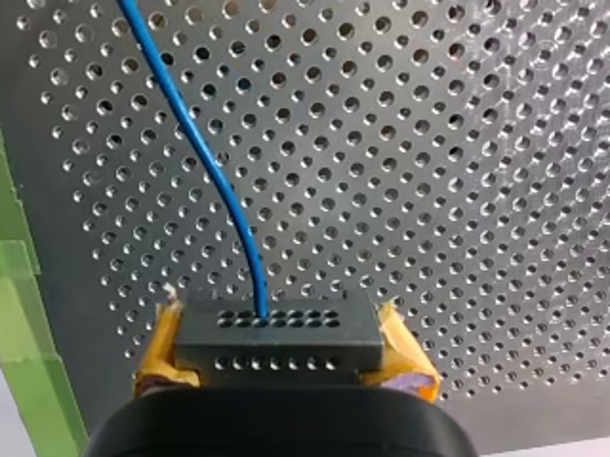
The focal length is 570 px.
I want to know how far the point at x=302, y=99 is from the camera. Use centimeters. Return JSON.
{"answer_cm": 33.5}
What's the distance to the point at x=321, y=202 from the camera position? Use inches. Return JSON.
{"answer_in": 14.3}
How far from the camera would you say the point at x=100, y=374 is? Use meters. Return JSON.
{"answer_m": 0.402}
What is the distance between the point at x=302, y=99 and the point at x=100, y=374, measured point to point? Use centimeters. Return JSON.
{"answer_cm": 24.0}
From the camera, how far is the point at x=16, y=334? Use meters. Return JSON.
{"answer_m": 0.381}
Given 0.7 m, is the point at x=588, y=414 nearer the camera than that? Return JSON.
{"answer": true}
